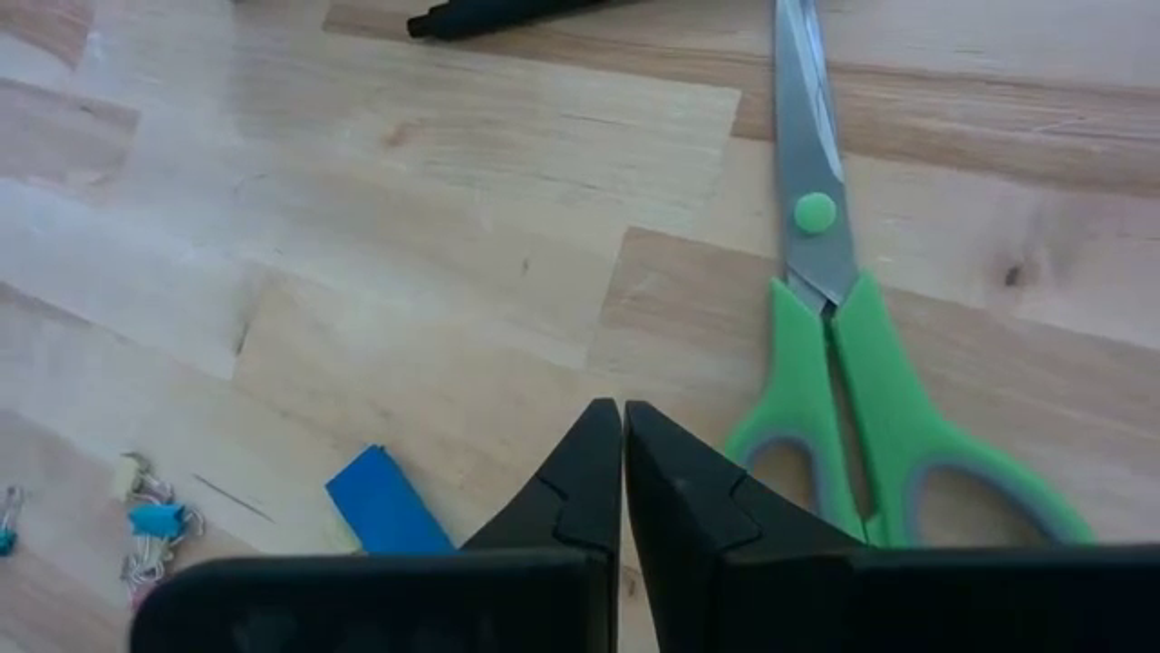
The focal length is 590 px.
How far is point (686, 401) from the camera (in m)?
0.16
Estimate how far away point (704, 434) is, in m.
0.15
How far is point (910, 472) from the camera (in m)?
0.13
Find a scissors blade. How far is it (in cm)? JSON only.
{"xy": [820, 253], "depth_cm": 14.7}
